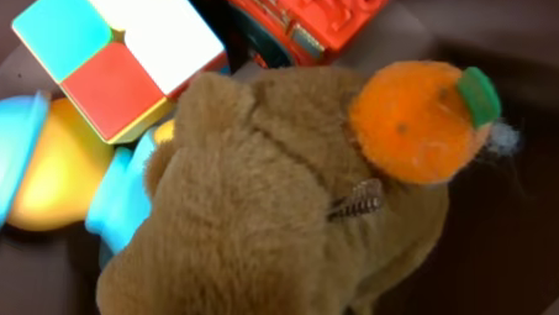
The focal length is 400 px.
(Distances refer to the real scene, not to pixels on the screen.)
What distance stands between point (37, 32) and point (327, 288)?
4.67 inches

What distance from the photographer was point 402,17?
178mm

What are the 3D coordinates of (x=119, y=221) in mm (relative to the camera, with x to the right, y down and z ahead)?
(-57, 23, 139)

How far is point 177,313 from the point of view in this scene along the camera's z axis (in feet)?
0.220

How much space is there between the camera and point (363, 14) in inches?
4.33

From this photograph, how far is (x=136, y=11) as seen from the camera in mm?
125

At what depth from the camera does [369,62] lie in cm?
17.9

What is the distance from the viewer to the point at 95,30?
0.125 m

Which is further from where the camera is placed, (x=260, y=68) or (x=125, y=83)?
(x=260, y=68)

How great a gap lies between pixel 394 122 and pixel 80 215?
0.383ft

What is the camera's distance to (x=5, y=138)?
13.0 centimetres

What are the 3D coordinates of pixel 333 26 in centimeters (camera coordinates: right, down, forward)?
(1.5, -3.6, 11.0)

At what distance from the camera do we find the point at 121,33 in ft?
0.411

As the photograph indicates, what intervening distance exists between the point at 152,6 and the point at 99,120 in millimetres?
40

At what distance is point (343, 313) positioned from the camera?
7.2 centimetres

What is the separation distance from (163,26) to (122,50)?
0.015m

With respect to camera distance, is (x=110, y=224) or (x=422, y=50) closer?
(x=110, y=224)

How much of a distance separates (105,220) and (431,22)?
6.05 inches

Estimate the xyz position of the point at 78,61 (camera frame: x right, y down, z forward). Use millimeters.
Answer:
(-65, -31, 124)

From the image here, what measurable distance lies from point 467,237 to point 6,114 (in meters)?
0.171

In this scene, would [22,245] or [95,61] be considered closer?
[95,61]
